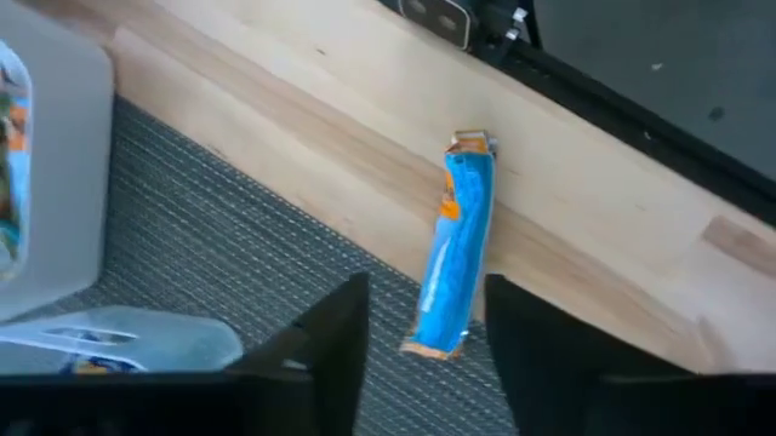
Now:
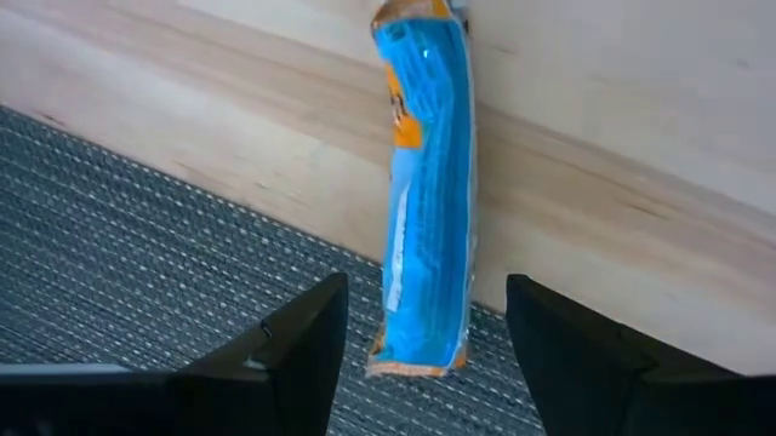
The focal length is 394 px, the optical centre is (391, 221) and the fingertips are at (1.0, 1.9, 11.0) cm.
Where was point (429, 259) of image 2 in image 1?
[453, 286]
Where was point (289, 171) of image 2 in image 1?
[367, 214]
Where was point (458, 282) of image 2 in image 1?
[467, 302]
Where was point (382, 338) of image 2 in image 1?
[415, 328]
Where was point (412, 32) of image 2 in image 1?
[466, 161]
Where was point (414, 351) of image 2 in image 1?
[433, 339]
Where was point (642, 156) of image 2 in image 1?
[582, 247]
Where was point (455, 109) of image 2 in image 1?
[482, 205]
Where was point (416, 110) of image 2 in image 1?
[459, 200]
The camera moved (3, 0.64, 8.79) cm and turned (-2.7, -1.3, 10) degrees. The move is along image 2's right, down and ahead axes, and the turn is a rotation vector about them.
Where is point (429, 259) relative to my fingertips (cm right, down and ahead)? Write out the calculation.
Match in image 1: (453, 286)
Lens distortion: small
Corrected for the turn = (453, 286) rotated by (2.7, 1.3, -10) degrees = (470, 255)
Disparity in x = 470 - 429 = 41 px
Pixels from centre = 470 - 391 = 79 px
Depth = (focal length × move right - pixels from centre × move ahead) / disparity = (394 × 3 - 79 × 8.79) / 41 = (1182 - 694.41) / 41 = 487.59 / 41 = 11.9 cm
Right of the camera = (x - centre x) × depth / focal length = (429 - 391) × 11.9 / 394 = 1.1 cm
Down from the camera = (y - centre y) × depth / focal length = (259 - 221) × 11.9 / 394 = 1.1 cm
Offset = (right, down, depth) - fingertips = (1.1, 1.1, 11.9) - (1.0, 1.9, 11.0) = (0.1, -0.8, 0.9) cm
Is that point where the fingertips would close? maybe
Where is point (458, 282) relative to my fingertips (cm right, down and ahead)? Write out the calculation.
Match in image 1: (467, 302)
Lens distortion: small
Corrected for the turn = (467, 302) rotated by (2.7, 1.3, -10) degrees = (487, 268)
Disparity in x = 487 - 458 = 29 px
Pixels from centre = 487 - 391 = 96 px
Depth = (focal length × move right - pixels from centre × move ahead) / disparity = (394 × 3 - 96 × 8.79) / 29 = (1182 - 843.84) / 29 = 338.16 / 29 = 11.7 cm
Right of the camera = (x - centre x) × depth / focal length = (458 - 391) × 11.7 / 394 = 2.0 cm
Down from the camera = (y - centre y) × depth / focal length = (282 - 221) × 11.7 / 394 = 1.8 cm
Offset = (right, down, depth) - fingertips = (2.0, 1.8, 11.7) - (1.0, 1.9, 11.0) = (1.0, -0.1, 0.7) cm
Is that point where the fingertips would close? maybe
